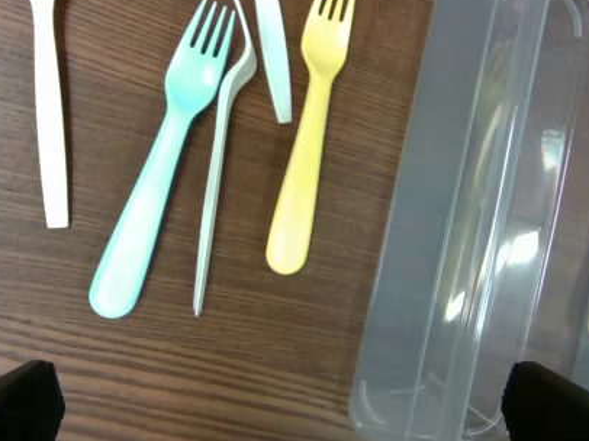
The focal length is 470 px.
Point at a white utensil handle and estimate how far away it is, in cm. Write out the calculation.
Pixel: (48, 100)
Edge pixels: (42, 1), (57, 227)
Span in the image = √((57 − 42)² + (227 − 1)²) = 226 px
Real span ≈ 10.3 cm
Distance = focal length × real span / span in the image = 470 × 10.3 / 226 = 21.4 cm
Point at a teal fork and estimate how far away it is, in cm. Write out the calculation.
Pixel: (196, 64)
Edge pixels: (108, 317), (213, 23)
Span in the image = √((213 − 108)² + (317 − 23)²) = 312 px
Real span ≈ 15.4 cm
Distance = focal length × real span / span in the image = 470 × 15.4 / 312 = 23.2 cm
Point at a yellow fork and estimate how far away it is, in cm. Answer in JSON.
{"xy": [325, 39], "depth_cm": 24.9}
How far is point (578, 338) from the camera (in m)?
0.304
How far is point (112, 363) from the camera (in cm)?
22.7
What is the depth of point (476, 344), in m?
0.174
